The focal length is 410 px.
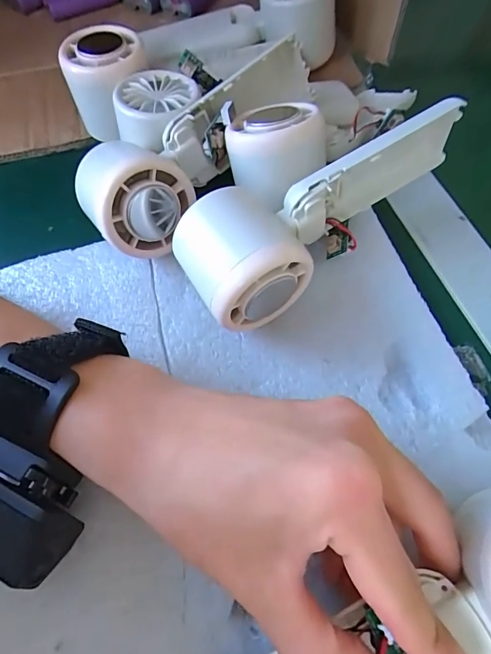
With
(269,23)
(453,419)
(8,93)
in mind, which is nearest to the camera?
(453,419)

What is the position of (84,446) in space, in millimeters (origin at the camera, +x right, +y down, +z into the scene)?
(-56, 42, 145)

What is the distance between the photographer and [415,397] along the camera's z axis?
0.210 meters

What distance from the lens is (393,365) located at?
21.8cm

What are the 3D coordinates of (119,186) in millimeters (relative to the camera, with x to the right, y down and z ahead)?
(-65, -72, 212)

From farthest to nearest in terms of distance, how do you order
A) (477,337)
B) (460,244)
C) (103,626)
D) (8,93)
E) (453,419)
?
(8,93) > (460,244) > (477,337) > (453,419) > (103,626)

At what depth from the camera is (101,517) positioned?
188 mm

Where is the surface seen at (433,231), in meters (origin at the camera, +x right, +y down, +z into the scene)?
(0.121, -0.061, 0.265)

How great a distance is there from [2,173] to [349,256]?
271 millimetres

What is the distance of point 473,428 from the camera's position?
0.202m

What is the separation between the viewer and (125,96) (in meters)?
0.252

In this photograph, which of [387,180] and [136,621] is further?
[387,180]

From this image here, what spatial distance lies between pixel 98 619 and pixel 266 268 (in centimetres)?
16.3

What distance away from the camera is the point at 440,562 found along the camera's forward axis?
0.152 metres

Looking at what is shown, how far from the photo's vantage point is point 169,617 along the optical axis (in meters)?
0.171

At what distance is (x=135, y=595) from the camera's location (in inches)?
6.88

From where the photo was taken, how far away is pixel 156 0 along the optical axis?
39.4 centimetres

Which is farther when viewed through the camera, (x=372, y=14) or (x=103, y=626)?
(x=372, y=14)

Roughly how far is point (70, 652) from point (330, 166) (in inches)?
9.53

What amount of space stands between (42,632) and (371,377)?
0.600ft

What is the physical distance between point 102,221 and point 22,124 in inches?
7.02

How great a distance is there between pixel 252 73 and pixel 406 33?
1.273 ft
